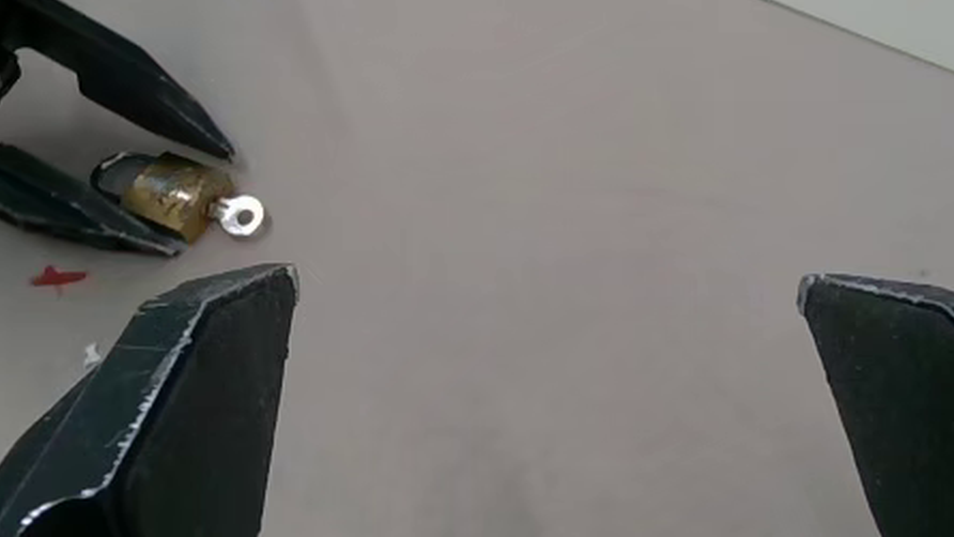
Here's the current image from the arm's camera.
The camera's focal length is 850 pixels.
Question: More than 0.033 m wide: is that true of the brass padlock? (yes/no)
Answer: No.

Question: What's the distance to the brass padlock from the camera position?
Answer: 0.228 m.

